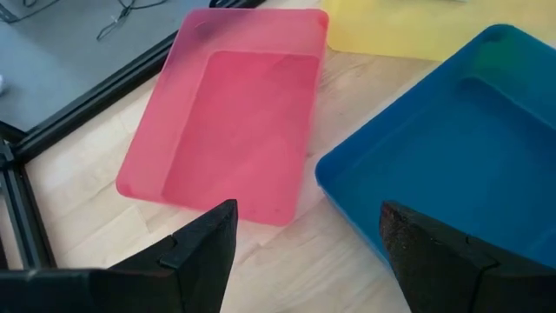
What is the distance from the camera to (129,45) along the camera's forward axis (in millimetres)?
1611

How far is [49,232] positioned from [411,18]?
0.55 meters

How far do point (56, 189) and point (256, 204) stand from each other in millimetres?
281

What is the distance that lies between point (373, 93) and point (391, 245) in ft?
0.95

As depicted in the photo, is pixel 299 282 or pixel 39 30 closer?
pixel 299 282

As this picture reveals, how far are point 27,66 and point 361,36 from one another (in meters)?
2.21

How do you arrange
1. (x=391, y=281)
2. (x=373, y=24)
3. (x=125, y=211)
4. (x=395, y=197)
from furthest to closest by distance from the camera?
(x=373, y=24)
(x=125, y=211)
(x=395, y=197)
(x=391, y=281)

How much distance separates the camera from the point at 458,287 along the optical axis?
0.06 metres

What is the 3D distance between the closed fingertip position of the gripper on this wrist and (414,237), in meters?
0.04

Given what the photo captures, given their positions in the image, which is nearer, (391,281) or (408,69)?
(391,281)

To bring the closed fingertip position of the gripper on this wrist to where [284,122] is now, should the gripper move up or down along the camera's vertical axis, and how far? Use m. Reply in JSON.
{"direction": "up", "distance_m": 0.066}

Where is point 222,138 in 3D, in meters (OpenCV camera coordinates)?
(-0.073, -0.027, 0.360)

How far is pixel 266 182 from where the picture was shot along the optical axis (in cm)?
32.9

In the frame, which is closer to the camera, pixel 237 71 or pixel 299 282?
pixel 299 282

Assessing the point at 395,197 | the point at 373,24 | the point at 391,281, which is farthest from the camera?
the point at 373,24

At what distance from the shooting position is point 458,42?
13.97 inches

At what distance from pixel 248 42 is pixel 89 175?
0.923 ft

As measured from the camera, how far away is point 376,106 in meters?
0.34

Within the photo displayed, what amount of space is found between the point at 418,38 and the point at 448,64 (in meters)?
0.10

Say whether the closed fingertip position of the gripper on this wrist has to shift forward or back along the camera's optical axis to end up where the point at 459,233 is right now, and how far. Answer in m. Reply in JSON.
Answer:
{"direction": "back", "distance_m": 0.035}

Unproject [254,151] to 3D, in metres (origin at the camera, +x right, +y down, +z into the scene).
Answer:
(-0.032, -0.009, 0.346)

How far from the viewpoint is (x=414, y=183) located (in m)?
0.30

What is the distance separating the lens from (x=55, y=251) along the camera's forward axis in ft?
1.12

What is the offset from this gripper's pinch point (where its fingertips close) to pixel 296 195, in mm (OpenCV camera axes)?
(8, 21, 209)

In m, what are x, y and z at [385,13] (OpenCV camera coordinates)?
(0.148, -0.206, 0.393)

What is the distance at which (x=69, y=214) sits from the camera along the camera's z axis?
358 millimetres

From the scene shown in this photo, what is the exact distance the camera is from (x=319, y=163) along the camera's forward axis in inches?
10.18
